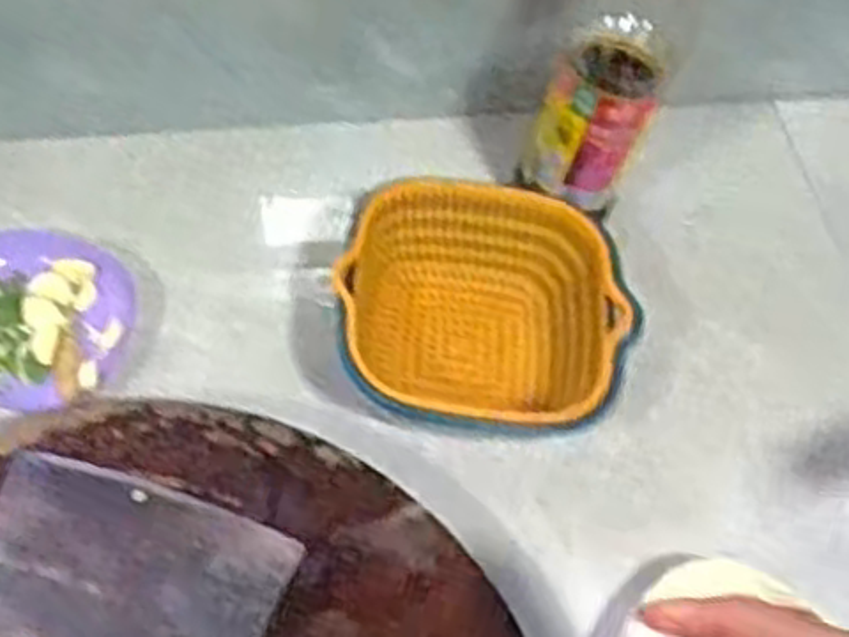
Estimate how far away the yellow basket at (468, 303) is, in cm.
75.9
